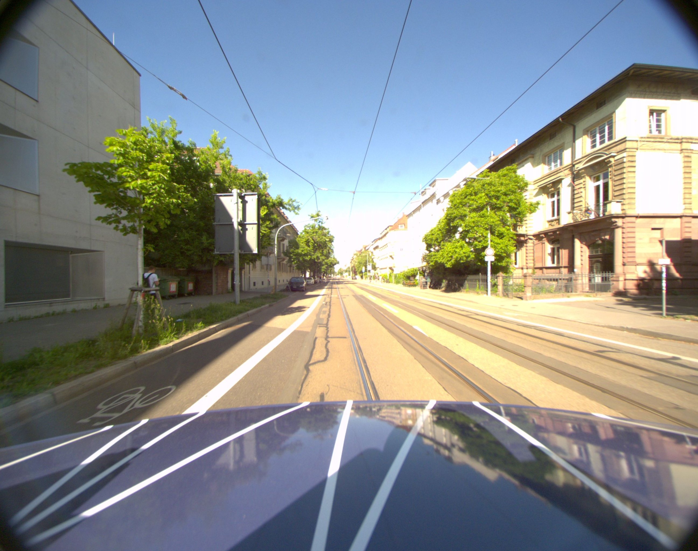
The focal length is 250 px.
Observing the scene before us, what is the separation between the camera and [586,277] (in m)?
17.0

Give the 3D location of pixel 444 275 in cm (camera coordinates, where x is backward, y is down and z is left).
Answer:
(-2620, -28, -1002)

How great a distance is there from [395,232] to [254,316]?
69.0 meters

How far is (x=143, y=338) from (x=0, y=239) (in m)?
6.79

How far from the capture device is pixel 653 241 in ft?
48.7

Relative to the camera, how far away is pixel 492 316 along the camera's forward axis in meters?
10.8

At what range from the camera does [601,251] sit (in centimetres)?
1713

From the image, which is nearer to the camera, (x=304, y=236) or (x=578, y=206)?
(x=578, y=206)

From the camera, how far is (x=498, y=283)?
17.2 m

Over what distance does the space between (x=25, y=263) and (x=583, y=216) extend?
28.2 metres

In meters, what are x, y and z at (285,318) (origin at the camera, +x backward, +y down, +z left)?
(-9.88, 1.63, 2.62)

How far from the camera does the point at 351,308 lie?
12.7 meters

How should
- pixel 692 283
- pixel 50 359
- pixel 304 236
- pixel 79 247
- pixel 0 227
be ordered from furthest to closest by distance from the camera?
pixel 304 236
pixel 692 283
pixel 79 247
pixel 0 227
pixel 50 359

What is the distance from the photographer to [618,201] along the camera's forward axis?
14820 mm

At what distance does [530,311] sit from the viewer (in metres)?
12.5

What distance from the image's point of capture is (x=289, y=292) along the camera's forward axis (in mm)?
23877

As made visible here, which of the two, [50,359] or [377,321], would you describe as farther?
[377,321]

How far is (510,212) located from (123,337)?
21.6 meters

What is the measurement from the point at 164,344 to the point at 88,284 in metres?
8.56

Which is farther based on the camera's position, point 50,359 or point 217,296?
point 217,296

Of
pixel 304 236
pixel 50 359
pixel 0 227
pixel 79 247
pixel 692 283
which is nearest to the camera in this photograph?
pixel 50 359

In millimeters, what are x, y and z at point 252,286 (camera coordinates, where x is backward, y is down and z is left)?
(-25403, 823, 10110)

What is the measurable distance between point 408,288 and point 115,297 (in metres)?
30.0
